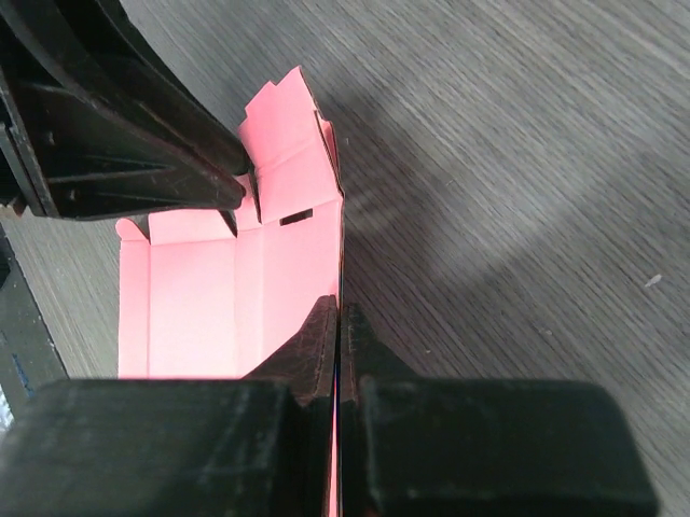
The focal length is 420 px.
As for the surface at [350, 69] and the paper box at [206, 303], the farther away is the paper box at [206, 303].
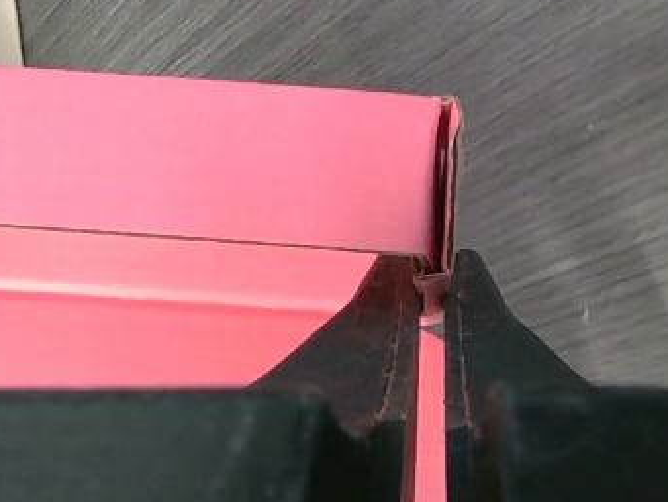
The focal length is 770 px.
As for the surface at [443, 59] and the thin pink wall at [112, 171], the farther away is the surface at [443, 59].
